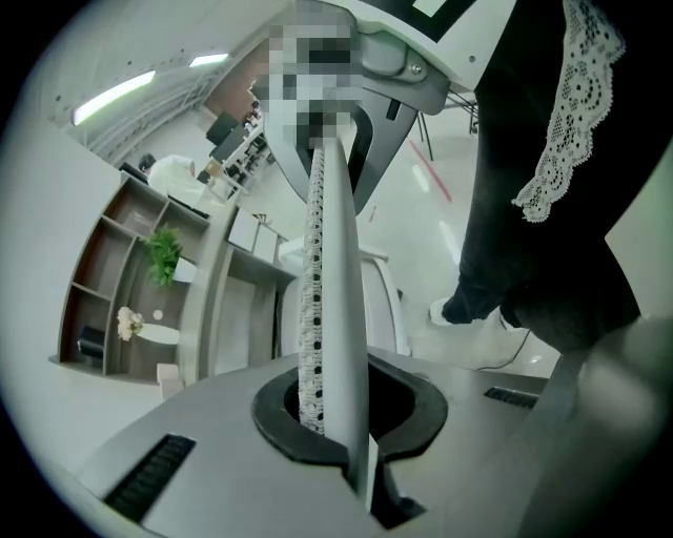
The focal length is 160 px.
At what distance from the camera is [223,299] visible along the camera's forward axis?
0.817 m

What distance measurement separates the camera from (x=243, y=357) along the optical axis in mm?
797

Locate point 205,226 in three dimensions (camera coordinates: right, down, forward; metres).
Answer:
(-0.800, -0.254, 0.766)

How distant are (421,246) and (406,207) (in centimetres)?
31.1

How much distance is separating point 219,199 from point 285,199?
8.094 ft

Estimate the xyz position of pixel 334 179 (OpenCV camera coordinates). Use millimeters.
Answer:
(-3, -57, 92)

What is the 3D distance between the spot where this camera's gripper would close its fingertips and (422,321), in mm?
764

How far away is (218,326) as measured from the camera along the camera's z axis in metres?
0.485

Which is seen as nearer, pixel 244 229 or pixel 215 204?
pixel 244 229

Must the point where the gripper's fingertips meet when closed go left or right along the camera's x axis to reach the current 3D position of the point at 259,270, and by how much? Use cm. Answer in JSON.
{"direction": "left", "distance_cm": 45.7}

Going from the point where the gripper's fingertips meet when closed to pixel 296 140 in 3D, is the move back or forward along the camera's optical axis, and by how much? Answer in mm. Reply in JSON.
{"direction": "back", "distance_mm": 22}

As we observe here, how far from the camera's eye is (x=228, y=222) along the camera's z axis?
590 millimetres

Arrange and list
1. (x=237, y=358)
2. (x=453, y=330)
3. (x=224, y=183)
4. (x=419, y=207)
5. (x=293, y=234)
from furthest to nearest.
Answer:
(x=224, y=183)
(x=293, y=234)
(x=419, y=207)
(x=237, y=358)
(x=453, y=330)

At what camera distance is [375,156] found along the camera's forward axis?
94 mm

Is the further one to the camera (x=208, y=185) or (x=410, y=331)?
(x=208, y=185)

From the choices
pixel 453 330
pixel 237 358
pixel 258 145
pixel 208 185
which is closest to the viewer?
pixel 453 330

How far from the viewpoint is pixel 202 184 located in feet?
7.297

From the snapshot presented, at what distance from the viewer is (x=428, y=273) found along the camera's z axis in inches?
30.97

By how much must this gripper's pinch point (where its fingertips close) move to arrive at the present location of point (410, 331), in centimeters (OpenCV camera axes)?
(34.8, 26.4, 62.4)

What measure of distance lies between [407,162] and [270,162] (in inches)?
113.90

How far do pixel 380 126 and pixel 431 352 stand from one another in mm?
859

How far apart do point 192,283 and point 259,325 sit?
424 millimetres

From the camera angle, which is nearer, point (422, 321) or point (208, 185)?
point (422, 321)

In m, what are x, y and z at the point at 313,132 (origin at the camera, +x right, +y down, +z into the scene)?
(-0.017, -0.090, 0.086)

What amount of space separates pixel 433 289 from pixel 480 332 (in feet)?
1.023

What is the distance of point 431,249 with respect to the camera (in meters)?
0.818

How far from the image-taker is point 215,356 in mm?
436
